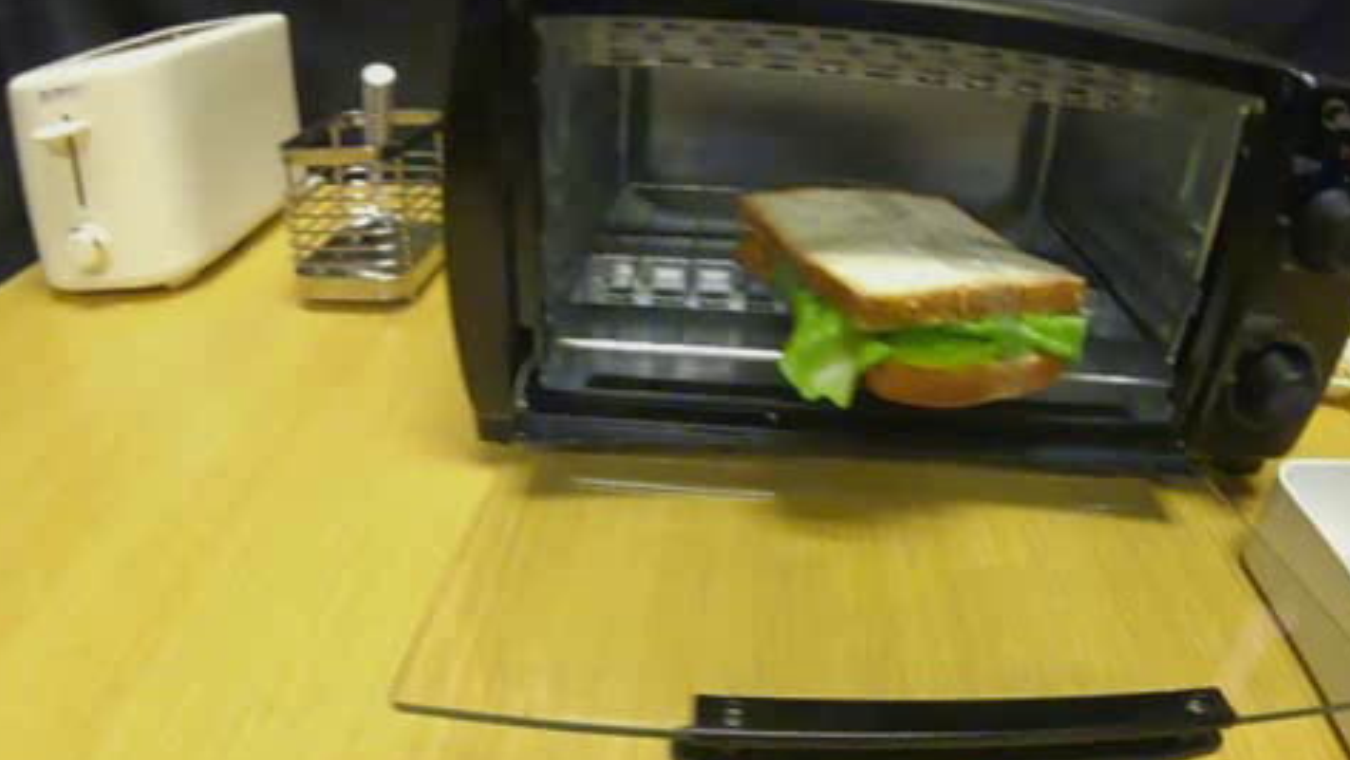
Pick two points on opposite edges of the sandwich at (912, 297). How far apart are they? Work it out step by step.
True span: about 10.2 cm
Edges: (784, 297), (1080, 297)
Span in the image = 1080 - 784 = 296 px
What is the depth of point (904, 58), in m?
0.251
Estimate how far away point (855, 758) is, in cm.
19.8
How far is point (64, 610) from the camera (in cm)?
23.5
